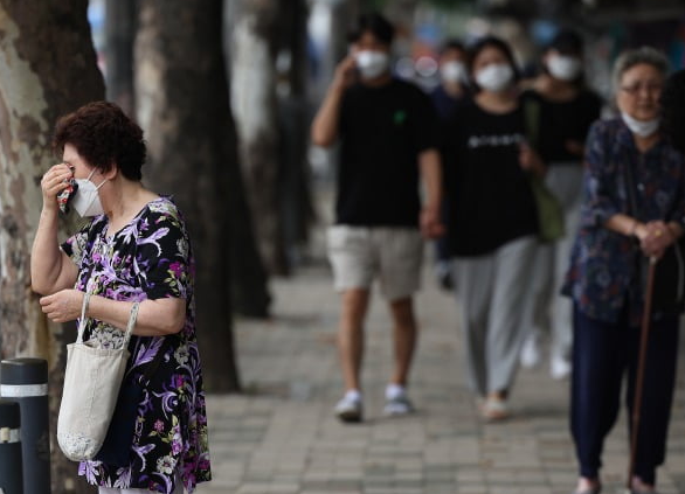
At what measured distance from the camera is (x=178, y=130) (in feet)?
67.3

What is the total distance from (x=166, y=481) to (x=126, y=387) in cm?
30

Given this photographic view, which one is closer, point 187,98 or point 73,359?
point 73,359

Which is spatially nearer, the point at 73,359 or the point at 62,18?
the point at 73,359

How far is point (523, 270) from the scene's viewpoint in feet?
60.5

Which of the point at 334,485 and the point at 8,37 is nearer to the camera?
the point at 8,37

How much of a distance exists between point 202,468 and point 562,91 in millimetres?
11628

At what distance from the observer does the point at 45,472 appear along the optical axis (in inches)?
390

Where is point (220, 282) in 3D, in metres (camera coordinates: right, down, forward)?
(-0.80, 0.23, 20.67)

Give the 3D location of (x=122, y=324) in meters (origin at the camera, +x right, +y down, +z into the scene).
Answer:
(-0.64, 0.22, 9.16)

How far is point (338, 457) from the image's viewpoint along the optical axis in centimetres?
1647

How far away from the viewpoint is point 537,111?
19453mm

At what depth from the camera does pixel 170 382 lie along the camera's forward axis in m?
9.32

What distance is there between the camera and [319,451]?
55.1 ft

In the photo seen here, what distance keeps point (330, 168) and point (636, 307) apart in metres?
53.8

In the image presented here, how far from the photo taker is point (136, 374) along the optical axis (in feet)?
30.5

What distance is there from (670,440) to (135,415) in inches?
325

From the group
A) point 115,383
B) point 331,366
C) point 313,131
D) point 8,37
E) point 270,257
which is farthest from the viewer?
point 270,257

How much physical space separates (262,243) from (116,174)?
26.6m

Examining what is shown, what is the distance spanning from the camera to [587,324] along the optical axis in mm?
13695

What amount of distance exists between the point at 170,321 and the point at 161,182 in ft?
38.0

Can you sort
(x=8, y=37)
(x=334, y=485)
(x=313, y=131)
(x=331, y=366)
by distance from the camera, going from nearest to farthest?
(x=8, y=37) < (x=334, y=485) < (x=313, y=131) < (x=331, y=366)

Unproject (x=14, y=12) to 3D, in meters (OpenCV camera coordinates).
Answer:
(-1.25, -0.89, 12.00)
